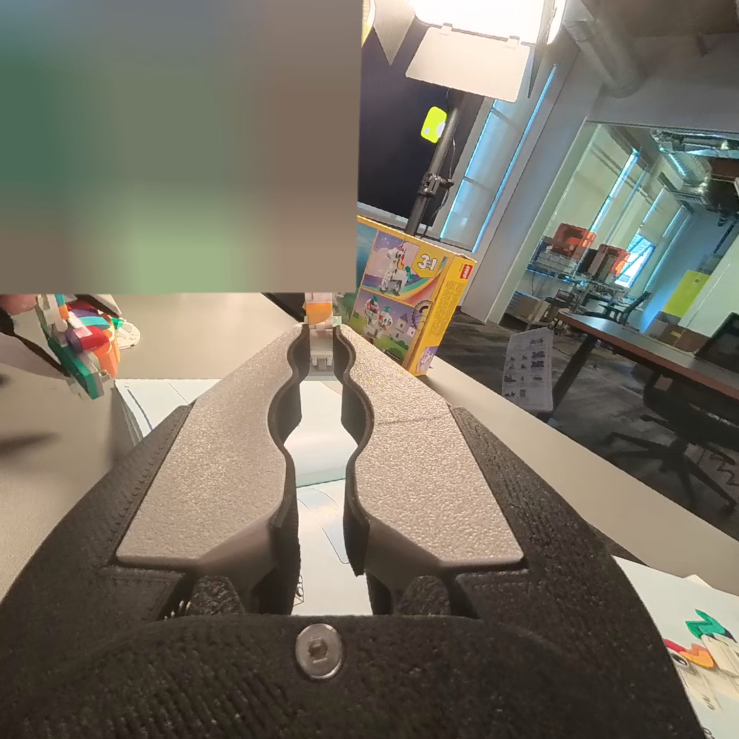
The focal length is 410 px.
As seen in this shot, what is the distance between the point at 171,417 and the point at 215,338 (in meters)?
0.320

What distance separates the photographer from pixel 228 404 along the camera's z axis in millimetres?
94

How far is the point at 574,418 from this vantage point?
311.5 centimetres

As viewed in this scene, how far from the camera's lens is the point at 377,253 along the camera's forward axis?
48.6 cm

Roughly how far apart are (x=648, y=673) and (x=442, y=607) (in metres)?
0.025

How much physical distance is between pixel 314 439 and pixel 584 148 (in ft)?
19.067

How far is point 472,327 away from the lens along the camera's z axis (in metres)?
5.000

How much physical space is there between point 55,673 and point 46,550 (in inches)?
0.78

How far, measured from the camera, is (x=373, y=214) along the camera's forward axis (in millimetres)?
3761

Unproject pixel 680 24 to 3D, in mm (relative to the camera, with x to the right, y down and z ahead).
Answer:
(2736, -3073, 3989)

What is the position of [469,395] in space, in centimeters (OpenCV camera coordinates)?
(11.2, 2.9, 49.4)

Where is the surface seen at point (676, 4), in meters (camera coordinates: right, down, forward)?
(2.522, -3.037, 3.715)

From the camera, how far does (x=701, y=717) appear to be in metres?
0.202

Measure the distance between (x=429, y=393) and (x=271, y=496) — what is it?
0.153 ft

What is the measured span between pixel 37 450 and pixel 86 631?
0.626 ft

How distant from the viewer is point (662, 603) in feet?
0.885

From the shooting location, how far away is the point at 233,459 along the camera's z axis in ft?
0.262

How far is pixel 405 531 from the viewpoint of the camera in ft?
0.229
